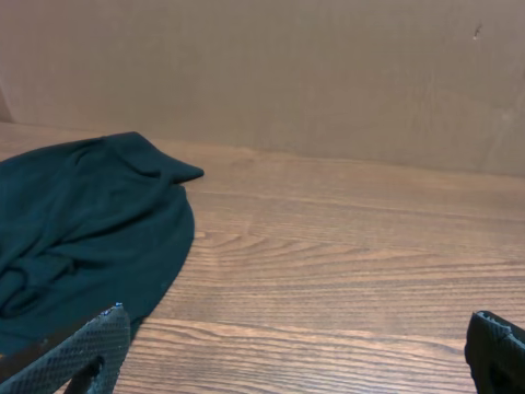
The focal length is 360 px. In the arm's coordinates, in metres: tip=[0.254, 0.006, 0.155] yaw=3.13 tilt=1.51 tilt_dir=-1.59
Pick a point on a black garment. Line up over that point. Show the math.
Black garment: pixel (72, 215)
Spot straight below the gripper: below the image
Offset right in the image ≈ -0.223 m
Offset up in the image ≈ 0.247 m
Image right, in the arm's axes = (cos(yaw), sin(yaw)) = (cos(3.13), sin(3.13)) = (-1.000, 0.012)
Image up, in the arm's axes = (-sin(yaw), cos(yaw)) = (-0.012, -1.000)
Move = offset right × image right + offset up × image up = -0.223 × (-1.000, 0.012) + 0.247 × (-0.012, -1.000) = (0.220, -0.250) m
New position = tip + move = (0.254, 0.006) + (0.220, -0.250) = (0.474, -0.244) m
Distance to move = √(0.220² + (-0.250)²) = 0.333 m
Lined up already (within 0.02 m)? 0.333 ≥ 0.02, so no
